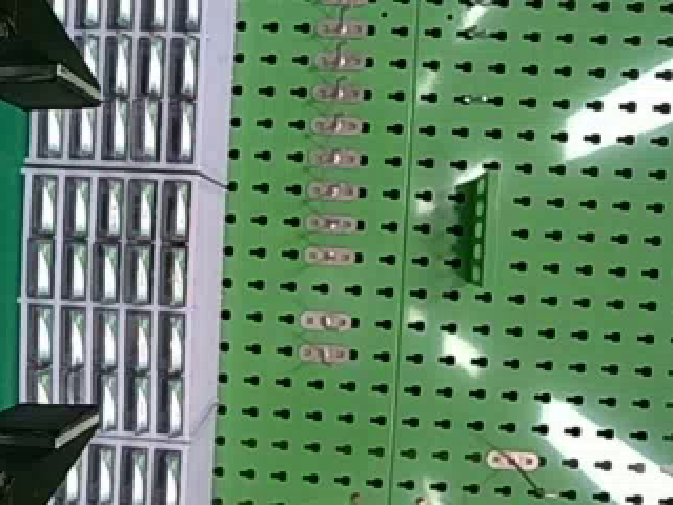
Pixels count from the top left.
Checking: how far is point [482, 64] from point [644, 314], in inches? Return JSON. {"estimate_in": 17.8}
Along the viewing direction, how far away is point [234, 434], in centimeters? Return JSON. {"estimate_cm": 70.1}
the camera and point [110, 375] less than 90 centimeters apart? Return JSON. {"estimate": true}
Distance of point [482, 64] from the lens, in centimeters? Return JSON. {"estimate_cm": 70.1}
